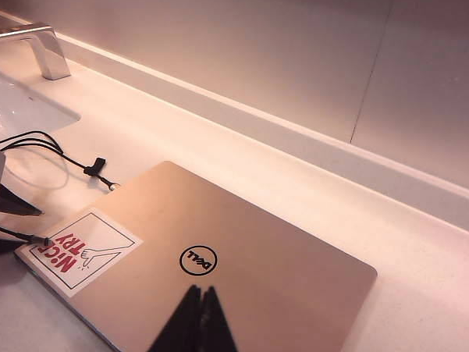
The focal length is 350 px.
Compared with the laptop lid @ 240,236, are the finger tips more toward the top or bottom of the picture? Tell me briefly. The finger tips are nearer the bottom of the picture than the laptop lid @ 240,236.
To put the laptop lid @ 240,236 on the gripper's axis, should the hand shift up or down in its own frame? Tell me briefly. It's down in the gripper's frame.
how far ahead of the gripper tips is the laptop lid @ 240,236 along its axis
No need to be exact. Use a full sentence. The axial distance from the jaws to the laptop lid @ 240,236 is 25 centimeters.
